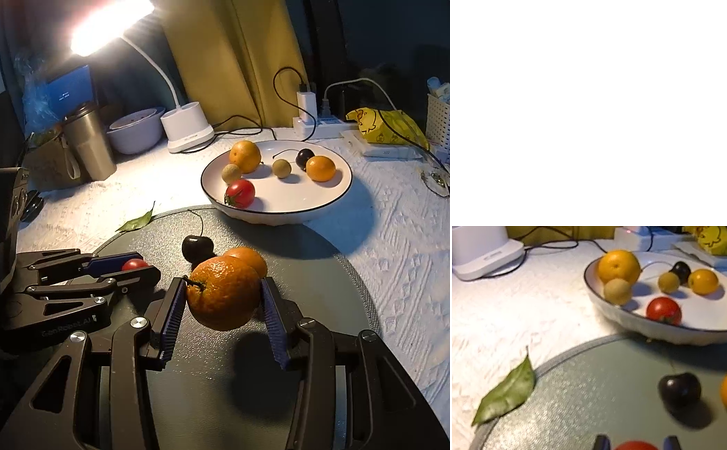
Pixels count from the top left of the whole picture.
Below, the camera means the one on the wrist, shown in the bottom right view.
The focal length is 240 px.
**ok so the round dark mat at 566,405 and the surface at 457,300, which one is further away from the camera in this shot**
The surface at 457,300.

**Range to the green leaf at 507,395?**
153 mm.

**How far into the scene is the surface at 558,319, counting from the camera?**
224 mm.

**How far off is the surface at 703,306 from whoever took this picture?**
242 mm.

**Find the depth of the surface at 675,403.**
133 mm.

